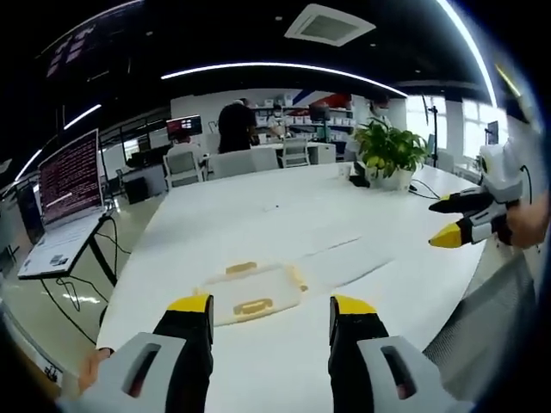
**Question:** What's the depth to the spot at (292, 147)?
**Answer:** 314.7 cm

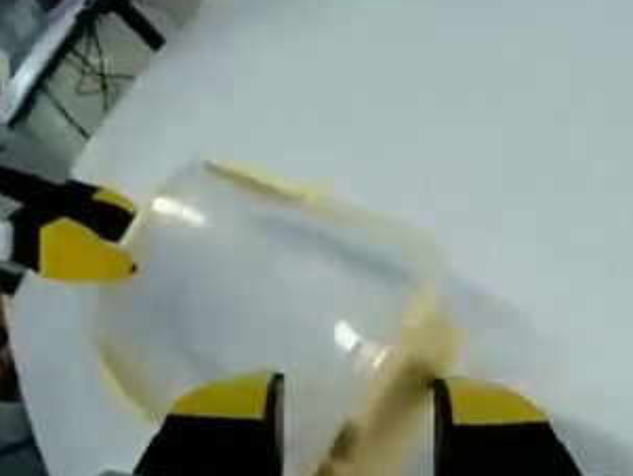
**Question:** What's the depth to the spot at (631, 234)?
**Answer:** 15.6 cm

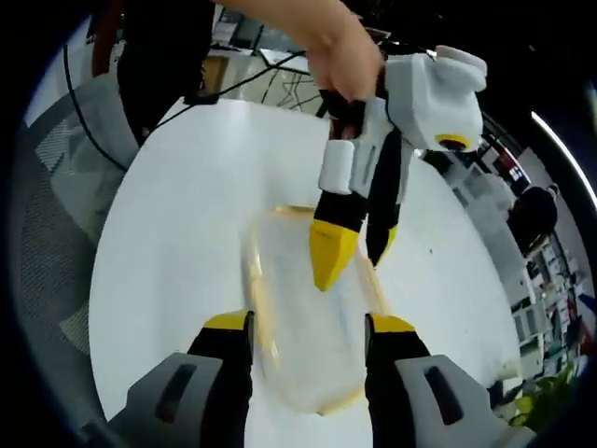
**Question:** What's the depth to the spot at (325, 283)?
**Answer:** 12.2 cm

